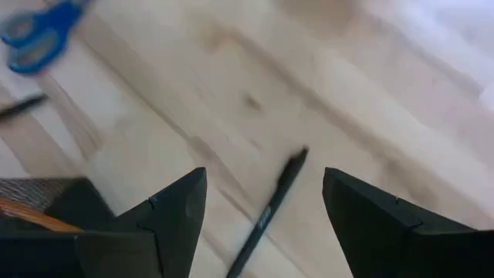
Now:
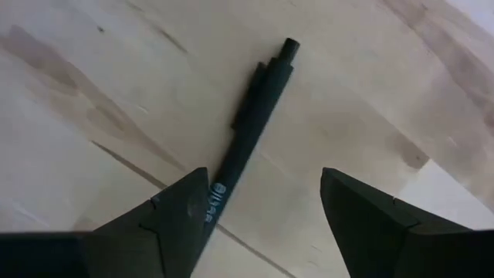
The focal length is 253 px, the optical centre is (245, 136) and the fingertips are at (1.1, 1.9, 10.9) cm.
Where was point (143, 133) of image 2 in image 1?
[238, 181]
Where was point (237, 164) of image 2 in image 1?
[279, 198]
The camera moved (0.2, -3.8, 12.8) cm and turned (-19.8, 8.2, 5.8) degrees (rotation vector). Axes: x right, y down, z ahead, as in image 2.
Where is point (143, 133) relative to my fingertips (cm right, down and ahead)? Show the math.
Match in image 1: (238, 181)
Lens distortion: small
With the camera's turn undone = (238, 181) rotated by (19.8, -8.2, -5.8) degrees = (201, 95)
Parallax in x = 201 - 143 = 58 px
Pixels from centre = 201 - 245 = -44 px
Depth = (focal length × move right - pixels from centre × move ahead) / parallax = (253 × 0.2 - (-44) × 12.8) / 58 = (50.6 - (-563.2)) / 58 = 613.8 / 58 = 10.6 cm
Right of the camera = (x - centre x) × depth / focal length = (143 - 245) × 10.6 / 253 = -4.3 cm
Down from the camera = (y - centre y) × depth / focal length = (133 - 136) × 10.6 / 253 = -0.1 cm
Offset = (right, down, depth) - fingertips = (-4.3, -0.1, 10.6) - (1.1, 1.9, 10.9) = (-5.4, -2.0, -0.3) cm
Between the fingers? no
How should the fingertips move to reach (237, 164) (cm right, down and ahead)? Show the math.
Match in image 1: (279, 198)
Lens distortion: small
With the camera's turn undone = (279, 198) rotated by (19.8, -8.2, -5.8) degrees = (243, 107)
Parallax in y = 107 - 164 = -57 px
Pixels from centre = 107 - 136 = -29 px
Depth = (focal length × move down - pixels from centre × move ahead) / parallax = (253 × (-3.8) - (-29) × 12.8) / (-57) = (-961.4 - (-371.2)) / (-57) = -590.2 / (-57) = 10.4 cm
Right of the camera = (x - centre x) × depth / focal length = (237 - 245) × 10.4 / 253 = -0.3 cm
Down from the camera = (y - centre y) × depth / focal length = (164 - 136) × 10.4 / 253 = 1.2 cm
Offset = (right, down, depth) - fingertips = (-0.3, 1.2, 10.4) - (1.1, 1.9, 10.9) = (-1.4, -0.7, -0.5) cm
Between the fingers? yes
